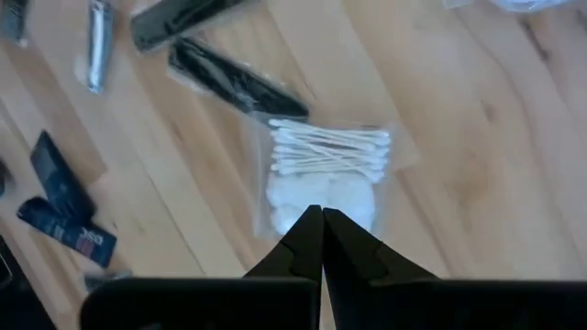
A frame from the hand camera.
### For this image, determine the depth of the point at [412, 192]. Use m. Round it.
0.20 m

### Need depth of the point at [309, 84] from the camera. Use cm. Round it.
21 cm

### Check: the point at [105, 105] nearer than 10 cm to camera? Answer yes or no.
no

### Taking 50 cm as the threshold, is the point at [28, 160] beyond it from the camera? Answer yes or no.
no

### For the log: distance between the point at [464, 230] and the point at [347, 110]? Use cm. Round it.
11 cm

